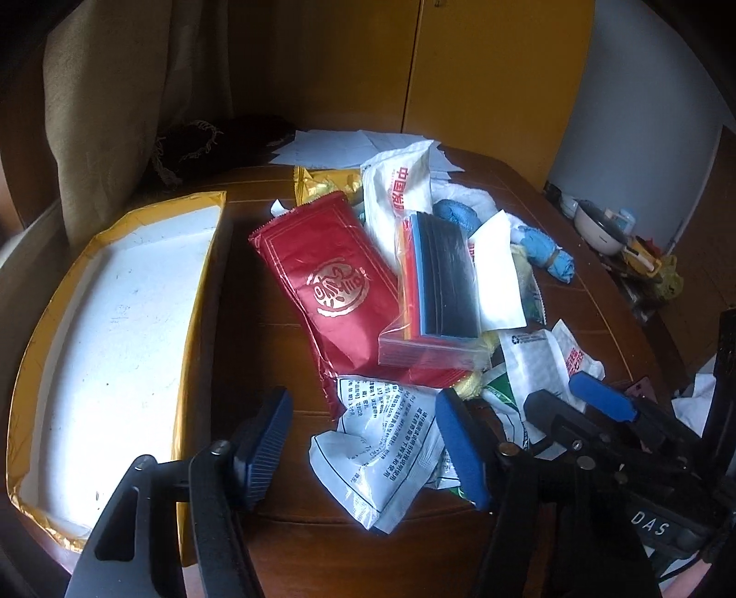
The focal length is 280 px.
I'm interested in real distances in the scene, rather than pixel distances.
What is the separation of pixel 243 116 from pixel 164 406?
24.78 inches

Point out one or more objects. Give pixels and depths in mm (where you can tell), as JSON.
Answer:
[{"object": "tray", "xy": [116, 323]}, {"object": "red pouch", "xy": [332, 286], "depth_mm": 172}]

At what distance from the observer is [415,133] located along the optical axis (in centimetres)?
54.8

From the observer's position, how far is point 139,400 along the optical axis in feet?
0.46

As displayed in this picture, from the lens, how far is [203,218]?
0.24 meters

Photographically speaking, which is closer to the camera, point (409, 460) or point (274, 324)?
point (409, 460)

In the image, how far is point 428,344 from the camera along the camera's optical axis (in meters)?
0.14

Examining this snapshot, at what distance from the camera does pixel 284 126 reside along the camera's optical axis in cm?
49.0

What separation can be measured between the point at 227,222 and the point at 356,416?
0.640 ft

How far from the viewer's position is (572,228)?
0.39 metres

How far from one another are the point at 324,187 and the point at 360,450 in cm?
21.6

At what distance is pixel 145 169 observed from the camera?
0.28 meters

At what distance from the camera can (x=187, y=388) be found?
0.350 feet

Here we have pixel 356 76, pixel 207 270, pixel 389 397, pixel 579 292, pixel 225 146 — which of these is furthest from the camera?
pixel 356 76

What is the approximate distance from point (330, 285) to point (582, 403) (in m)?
0.20

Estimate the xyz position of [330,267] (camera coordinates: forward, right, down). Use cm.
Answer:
(17.7, -2.1, -3.1)

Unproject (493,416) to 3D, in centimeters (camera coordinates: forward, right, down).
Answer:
(16.4, 8.5, 6.5)

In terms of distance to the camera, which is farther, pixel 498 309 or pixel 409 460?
pixel 498 309
